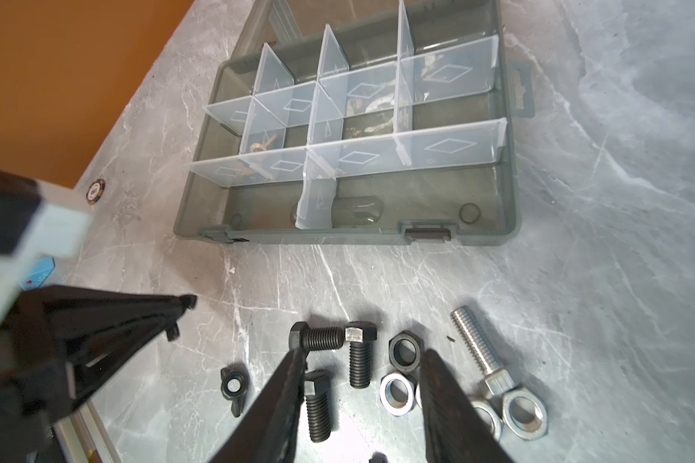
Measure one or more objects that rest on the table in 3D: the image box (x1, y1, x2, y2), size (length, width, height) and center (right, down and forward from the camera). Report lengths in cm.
- black hex bolt: [344, 321, 377, 389]; [4.2, 1.9, 2.5]; [1.1, 8.3, 22.0] cm

